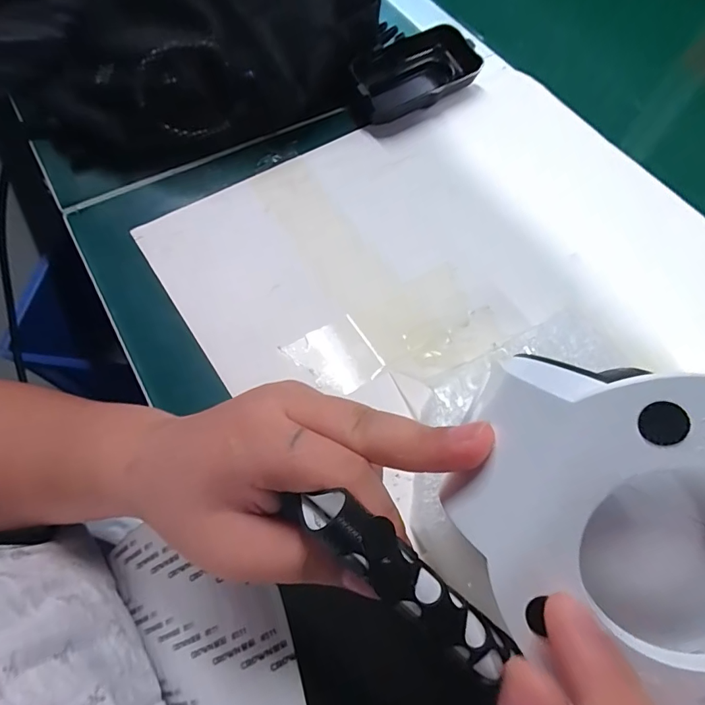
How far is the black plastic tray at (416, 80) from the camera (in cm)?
35.7
